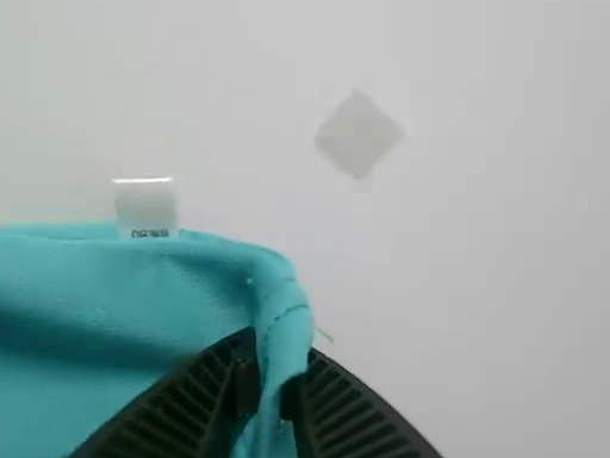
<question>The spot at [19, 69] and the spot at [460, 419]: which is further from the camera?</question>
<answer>The spot at [460, 419]</answer>
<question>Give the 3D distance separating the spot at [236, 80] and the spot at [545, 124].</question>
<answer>26.4 centimetres</answer>
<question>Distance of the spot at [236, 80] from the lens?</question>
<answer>42.5 centimetres</answer>
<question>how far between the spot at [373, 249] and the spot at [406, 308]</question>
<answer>6.0 centimetres</answer>
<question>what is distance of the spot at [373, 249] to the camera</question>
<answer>45.4 centimetres</answer>
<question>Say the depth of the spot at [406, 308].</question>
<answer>46.2 centimetres</answer>
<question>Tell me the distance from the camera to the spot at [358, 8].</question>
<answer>43.4 centimetres</answer>
